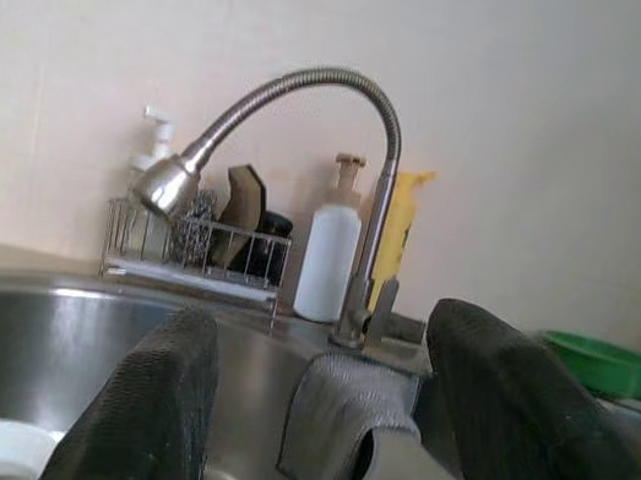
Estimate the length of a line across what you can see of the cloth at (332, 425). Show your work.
Physical span: about 14.8 cm
Endpoints: (278, 470), (401, 371)
Apparent span = sqrt((401 - 278)^2 + (470 - 371)^2) = 158 px
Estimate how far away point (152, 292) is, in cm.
53.2
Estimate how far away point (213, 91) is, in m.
0.582
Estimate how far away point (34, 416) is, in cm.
46.4
